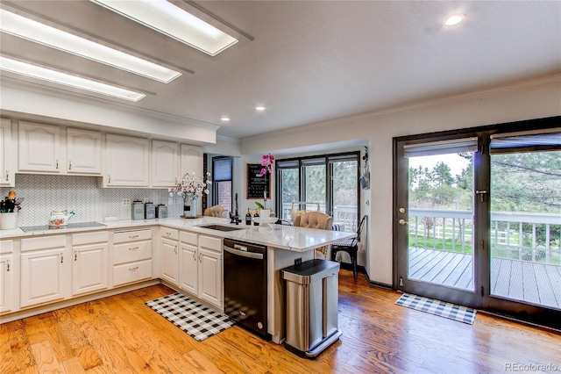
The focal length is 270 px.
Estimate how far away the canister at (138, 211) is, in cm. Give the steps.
Opposite edges: (138, 200), (138, 220)
Actual size ≈ 31.3 cm
Size in pixels = 220 - 200 = 20 px
Depth = focal length × actual size / size in pixels = 270 × 31.3 / 20 = 422.6 cm
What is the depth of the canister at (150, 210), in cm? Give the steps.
Opposite edges: (149, 201), (150, 219)
Actual size ≈ 28.5 cm
Size in pixels = √((150 - 149)² + (219 - 201)²) = 18 px
Depth = focal length × actual size / size in pixels = 270 × 28.5 / 18 = 427.5 cm
